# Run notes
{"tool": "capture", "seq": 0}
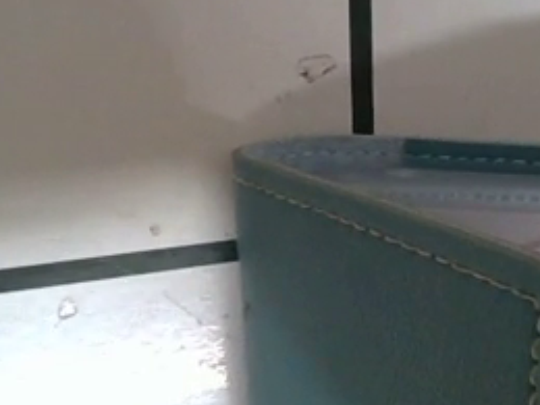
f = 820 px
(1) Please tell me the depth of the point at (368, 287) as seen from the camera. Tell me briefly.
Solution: That's 98mm.
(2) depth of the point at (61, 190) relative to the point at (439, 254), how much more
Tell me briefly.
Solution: Just about 50mm.
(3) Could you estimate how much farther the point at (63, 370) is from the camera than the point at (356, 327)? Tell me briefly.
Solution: The gap is 40mm.
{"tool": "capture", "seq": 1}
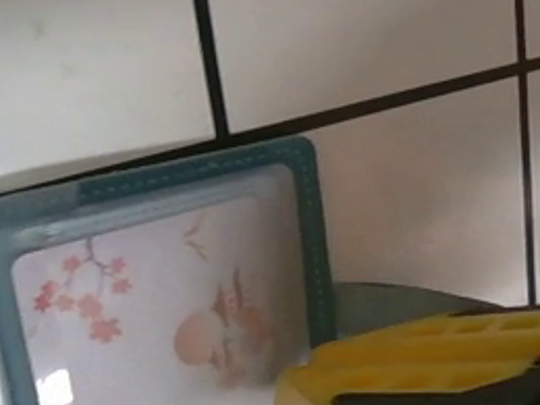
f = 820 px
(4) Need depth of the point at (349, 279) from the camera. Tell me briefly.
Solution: It's about 223mm away.
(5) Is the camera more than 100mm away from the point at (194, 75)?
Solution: yes
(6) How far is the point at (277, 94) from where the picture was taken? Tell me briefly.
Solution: The camera is 200mm from the point at (277, 94).
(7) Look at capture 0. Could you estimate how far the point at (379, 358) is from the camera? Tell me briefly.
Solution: It's about 98mm away.
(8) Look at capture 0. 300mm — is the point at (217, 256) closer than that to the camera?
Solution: yes
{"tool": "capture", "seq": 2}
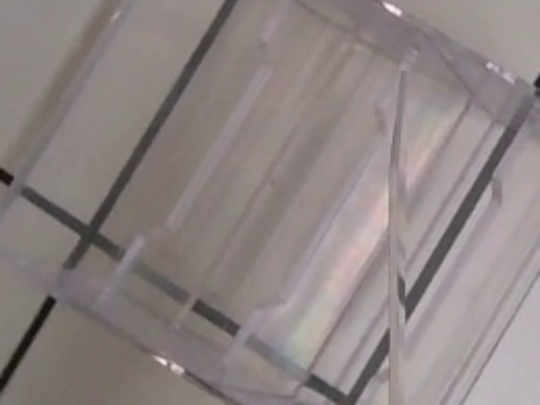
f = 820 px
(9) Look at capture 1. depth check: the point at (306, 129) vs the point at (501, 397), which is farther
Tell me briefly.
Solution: The point at (306, 129) is the farther one.
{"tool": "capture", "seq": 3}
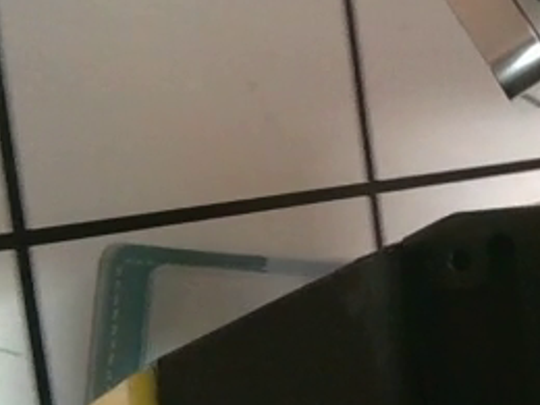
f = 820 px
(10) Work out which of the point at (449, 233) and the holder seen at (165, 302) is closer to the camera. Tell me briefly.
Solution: I'd say the point at (449, 233).
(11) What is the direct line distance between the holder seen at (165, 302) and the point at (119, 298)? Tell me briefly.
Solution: That's roughly 12mm.
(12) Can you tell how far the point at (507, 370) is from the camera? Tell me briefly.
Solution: Maybe 100mm.
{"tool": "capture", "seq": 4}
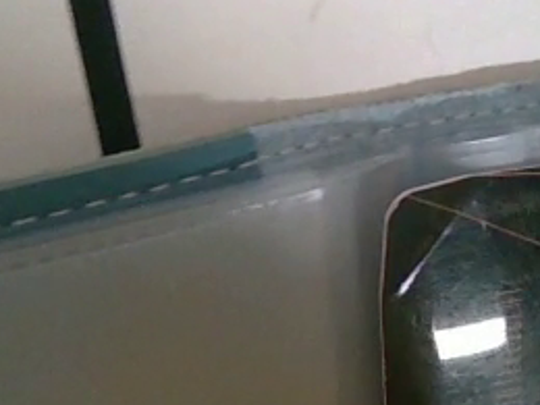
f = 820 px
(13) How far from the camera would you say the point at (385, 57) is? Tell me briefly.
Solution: The camera is 89mm from the point at (385, 57).
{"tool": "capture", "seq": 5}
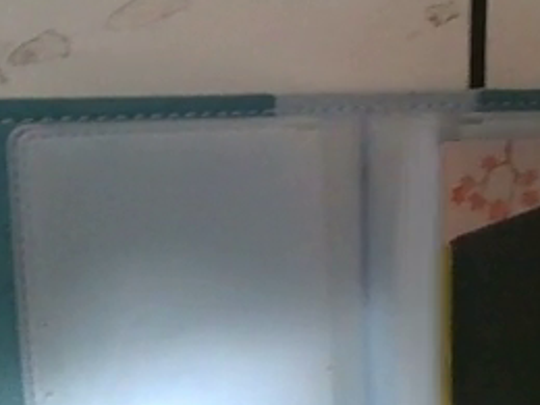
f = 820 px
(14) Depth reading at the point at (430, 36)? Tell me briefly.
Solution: Around 164mm.
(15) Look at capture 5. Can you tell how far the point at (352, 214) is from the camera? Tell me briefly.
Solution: The camera is 165mm from the point at (352, 214).
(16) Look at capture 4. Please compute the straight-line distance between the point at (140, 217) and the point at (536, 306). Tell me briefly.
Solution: Roughly 49mm.
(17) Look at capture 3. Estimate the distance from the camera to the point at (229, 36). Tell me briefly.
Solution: 224mm, roughly.
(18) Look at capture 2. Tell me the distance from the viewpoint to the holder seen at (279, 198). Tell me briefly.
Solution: The camera is 254mm from the holder seen at (279, 198).
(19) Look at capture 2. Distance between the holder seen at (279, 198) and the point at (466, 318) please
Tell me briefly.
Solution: The distance is about 68mm.
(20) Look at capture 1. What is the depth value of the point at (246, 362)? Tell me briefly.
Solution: That's 199mm.
